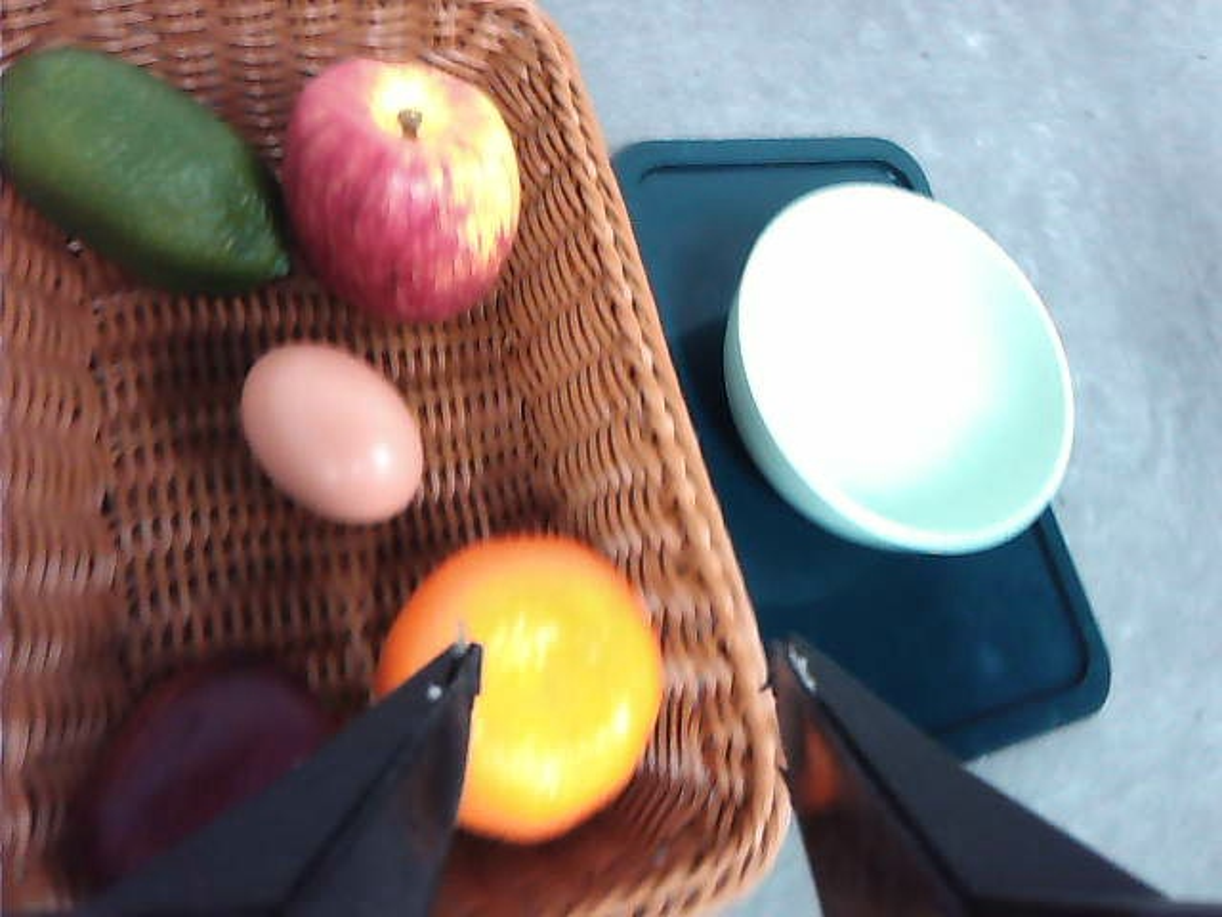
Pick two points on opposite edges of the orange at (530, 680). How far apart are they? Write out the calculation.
True size ≈ 7.7 cm
Endpoints: (453, 557), (607, 801)
Apparent size = √((607 - 453)² + (801 - 557)²) = 289 px
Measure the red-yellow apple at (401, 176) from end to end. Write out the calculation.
True size ≈ 7.6 cm
Endpoints: (391, 316), (410, 63)
Apparent size = √((410 - 391)² + (316 - 63)²) = 254 px
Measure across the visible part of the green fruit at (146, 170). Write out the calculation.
True size ≈ 5.1 cm
Endpoints: (95, 247), (194, 99)
Apparent size = √((194 - 95)² + (247 - 99)²) = 178 px
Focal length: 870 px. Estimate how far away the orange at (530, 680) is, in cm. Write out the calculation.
Depth = focal length × true size / apparent size = 870 × 7.7 / 289 = 23.2 cm
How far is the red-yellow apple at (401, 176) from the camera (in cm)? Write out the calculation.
Depth = focal length × true size / apparent size = 870 × 7.6 / 254 = 26.0 cm
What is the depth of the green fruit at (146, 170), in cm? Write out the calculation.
Depth = focal length × true size / apparent size = 870 × 5.1 / 178 = 24.9 cm
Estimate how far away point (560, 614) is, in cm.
22.9
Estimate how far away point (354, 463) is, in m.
0.244
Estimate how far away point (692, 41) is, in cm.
40.6
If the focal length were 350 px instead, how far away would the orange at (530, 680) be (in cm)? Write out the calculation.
Depth = focal length × true size / apparent size = 350 × 7.7 / 289 = 9.3 cm
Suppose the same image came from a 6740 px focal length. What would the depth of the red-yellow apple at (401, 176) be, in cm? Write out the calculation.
Depth = focal length × true size / apparent size = 6740 × 7.6 / 254 = 201.7 cm
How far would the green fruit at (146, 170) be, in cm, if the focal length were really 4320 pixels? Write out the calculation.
Depth = focal length × true size / apparent size = 4320 × 5.1 / 178 = 123.8 cm
